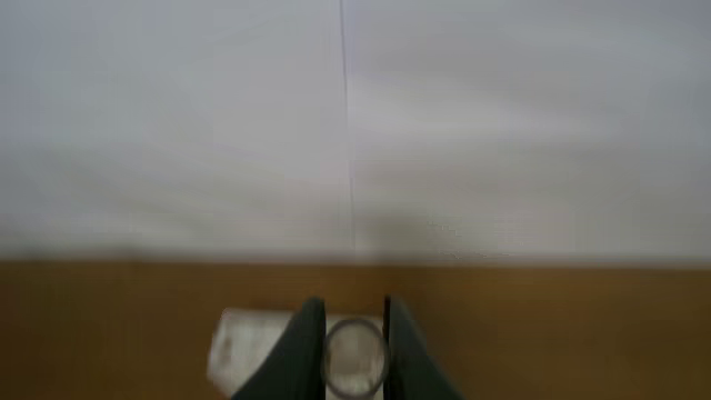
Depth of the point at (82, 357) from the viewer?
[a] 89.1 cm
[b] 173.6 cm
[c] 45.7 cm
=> [c]
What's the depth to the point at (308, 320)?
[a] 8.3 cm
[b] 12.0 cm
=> [a]
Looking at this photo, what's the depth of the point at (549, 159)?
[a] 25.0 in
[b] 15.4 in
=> [b]
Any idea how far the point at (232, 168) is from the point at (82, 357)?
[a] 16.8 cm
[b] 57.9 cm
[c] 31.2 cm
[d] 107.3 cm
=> [c]
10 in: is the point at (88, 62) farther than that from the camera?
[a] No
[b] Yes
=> [b]
